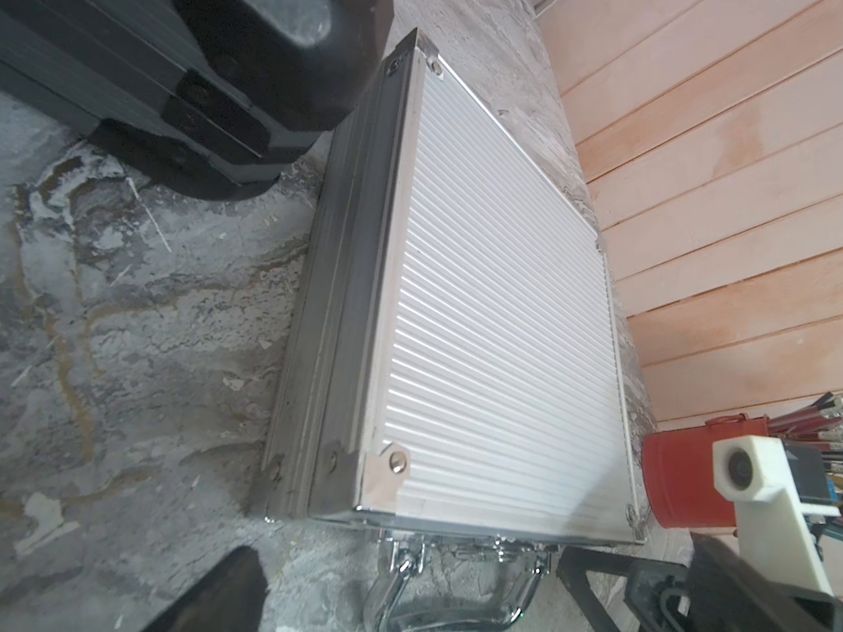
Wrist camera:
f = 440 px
To point right at the chrome handle near (395, 627), I need to shift 1 inch left and 4 inches down.
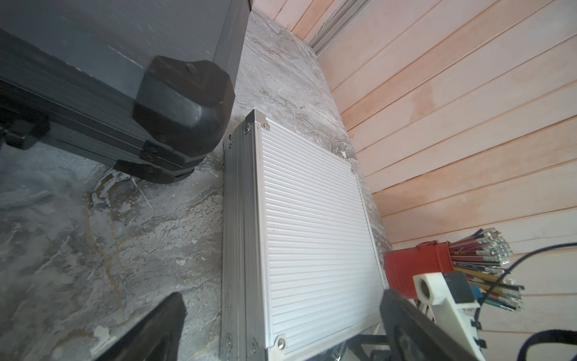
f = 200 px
To point right at the dark case near (119, 73), I need to shift 3 inches left and 4 inches up.
